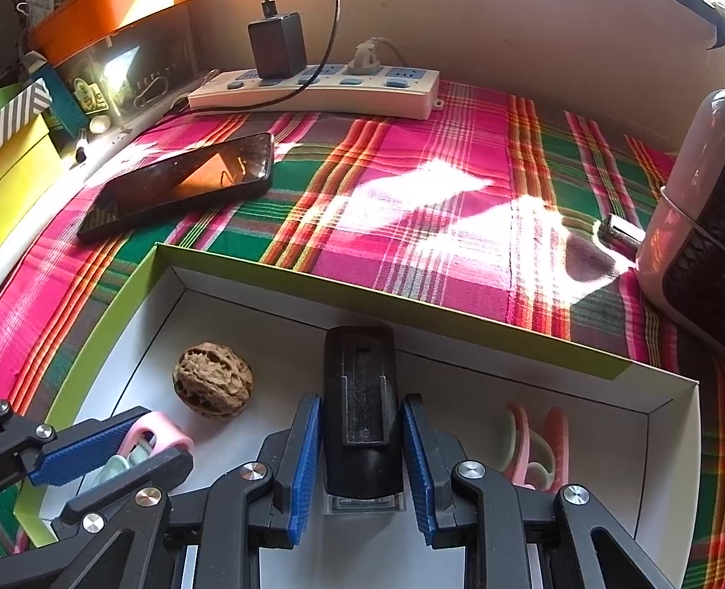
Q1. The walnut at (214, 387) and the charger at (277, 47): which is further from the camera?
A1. It's the charger.

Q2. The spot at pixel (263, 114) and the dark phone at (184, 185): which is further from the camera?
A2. It's the spot at pixel (263, 114).

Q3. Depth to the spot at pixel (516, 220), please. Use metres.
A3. I'd estimate 0.189 metres.

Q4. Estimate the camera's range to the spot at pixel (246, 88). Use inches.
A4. 11.3 inches.

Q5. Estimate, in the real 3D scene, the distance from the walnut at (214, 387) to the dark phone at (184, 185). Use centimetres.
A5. It comes to 16.5 centimetres.

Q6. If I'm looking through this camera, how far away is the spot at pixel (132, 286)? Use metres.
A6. Roughly 0.132 metres.

